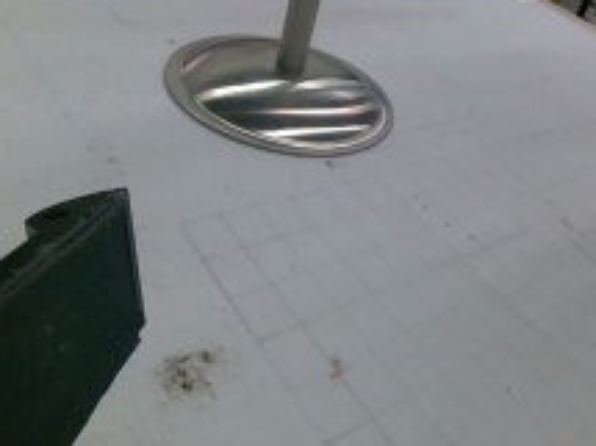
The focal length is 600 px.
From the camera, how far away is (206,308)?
24.8 cm

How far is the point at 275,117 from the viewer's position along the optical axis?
14.13 inches

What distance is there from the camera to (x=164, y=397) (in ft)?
0.708

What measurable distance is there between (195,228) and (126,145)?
0.069 m

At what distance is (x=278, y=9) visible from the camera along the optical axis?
1.651ft

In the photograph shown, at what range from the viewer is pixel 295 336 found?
246 millimetres

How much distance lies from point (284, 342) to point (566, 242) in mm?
187

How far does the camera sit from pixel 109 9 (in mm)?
432

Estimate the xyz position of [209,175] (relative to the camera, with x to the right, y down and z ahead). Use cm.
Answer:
(-4.4, -2.4, 31.3)

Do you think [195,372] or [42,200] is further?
[42,200]

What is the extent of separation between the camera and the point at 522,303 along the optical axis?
28.6 cm

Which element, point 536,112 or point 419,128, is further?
point 536,112

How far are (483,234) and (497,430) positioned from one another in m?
0.121

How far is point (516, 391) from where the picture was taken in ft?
0.805

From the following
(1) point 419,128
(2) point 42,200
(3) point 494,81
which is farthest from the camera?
(3) point 494,81

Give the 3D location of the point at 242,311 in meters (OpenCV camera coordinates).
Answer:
(-0.022, 0.035, 0.250)

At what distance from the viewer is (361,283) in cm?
27.6

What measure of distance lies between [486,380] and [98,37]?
317 mm

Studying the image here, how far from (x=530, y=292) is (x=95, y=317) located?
0.851 ft

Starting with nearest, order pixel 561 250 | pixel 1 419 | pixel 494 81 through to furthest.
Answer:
pixel 1 419 < pixel 561 250 < pixel 494 81

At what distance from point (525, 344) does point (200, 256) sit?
0.150m

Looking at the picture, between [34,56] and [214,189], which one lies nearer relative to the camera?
[214,189]

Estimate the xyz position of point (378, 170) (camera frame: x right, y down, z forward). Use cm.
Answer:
(4.7, -3.1, 34.8)
